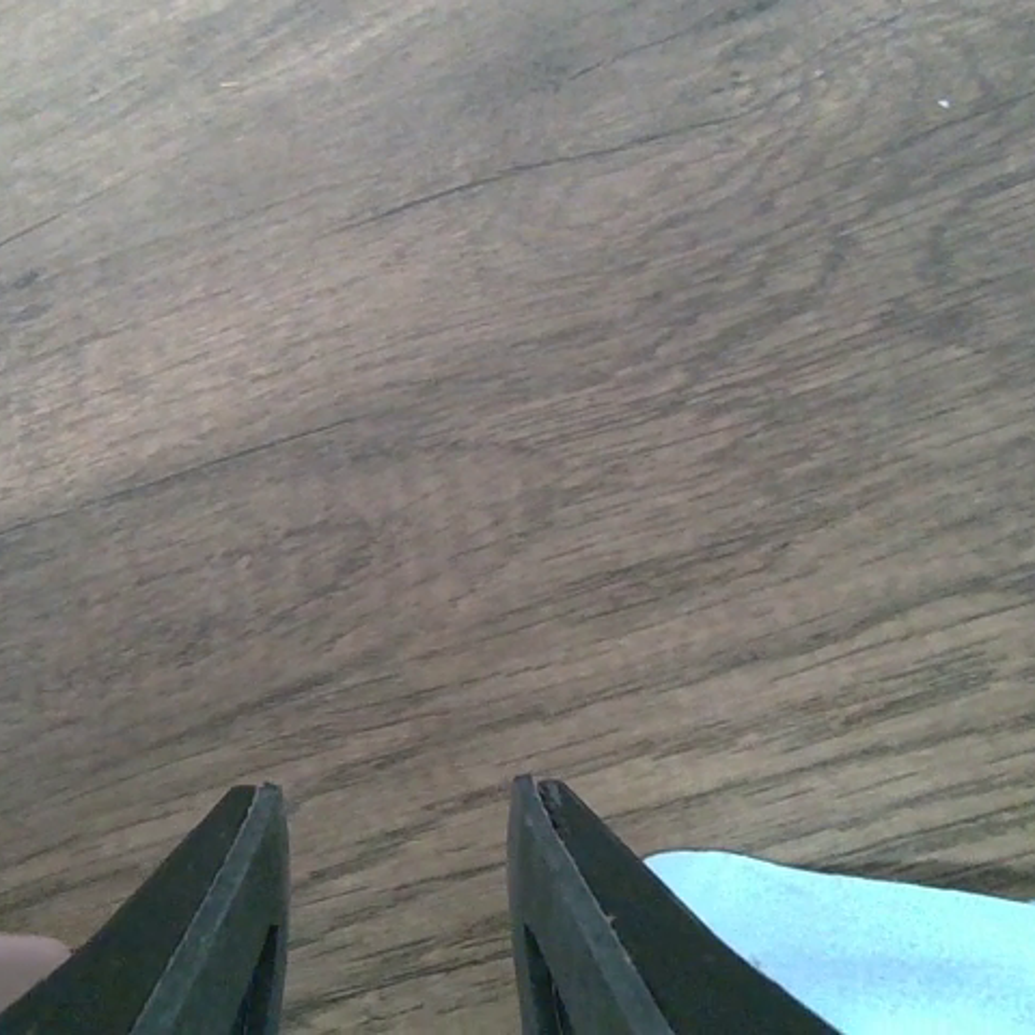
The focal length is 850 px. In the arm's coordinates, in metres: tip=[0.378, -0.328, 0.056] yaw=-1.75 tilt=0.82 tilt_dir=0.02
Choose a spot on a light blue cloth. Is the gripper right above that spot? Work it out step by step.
Light blue cloth: pixel (887, 958)
Where the gripper would land: (457, 835)
Offset right in the image ≈ 0.061 m
Offset up in the image ≈ -0.017 m
Image right, in the arm's axes = (cos(yaw), sin(yaw)) = (cos(-1.75), sin(-1.75)) = (-0.178, -0.984)
Image up, in the arm's axes = (-sin(yaw), cos(yaw)) = (0.984, -0.178)
Move = offset right × image right + offset up × image up = 0.061 × (-0.178, -0.984) + (-0.017) × (0.984, -0.178) = (-0.028, -0.057) m
New position = tip + move = (0.378, -0.328) + (-0.028, -0.057) = (0.350, -0.385) m
Length of the move = √((-0.028)² + (-0.057)²) = 0.064 m
Lined up (within 0.02 m)? 0.064 ≥ 0.02, so no
